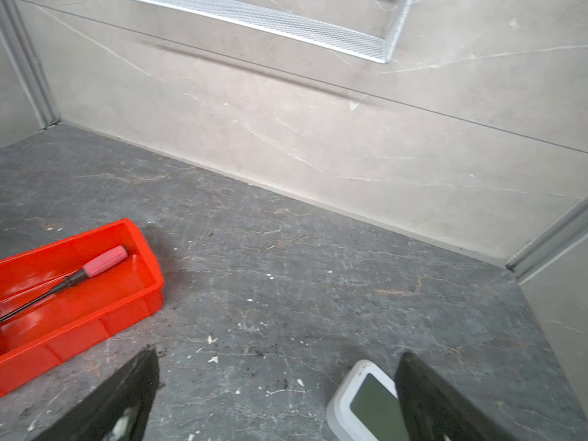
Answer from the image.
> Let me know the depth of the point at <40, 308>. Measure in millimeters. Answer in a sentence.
In camera coordinates, the point at <40, 308> has a depth of 296 millimeters.
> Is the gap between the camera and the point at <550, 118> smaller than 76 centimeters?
Yes
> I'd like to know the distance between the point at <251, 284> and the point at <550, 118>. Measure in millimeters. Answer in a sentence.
As the crow flies, the point at <251, 284> to the point at <550, 118> is 530 millimeters.
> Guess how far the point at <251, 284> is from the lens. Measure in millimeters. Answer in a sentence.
The distance between the lens and the point at <251, 284> is 390 millimeters.
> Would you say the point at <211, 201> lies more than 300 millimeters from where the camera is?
Yes
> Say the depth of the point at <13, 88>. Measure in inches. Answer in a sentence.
The estimated depth of the point at <13, 88> from the camera is 21.3 inches.
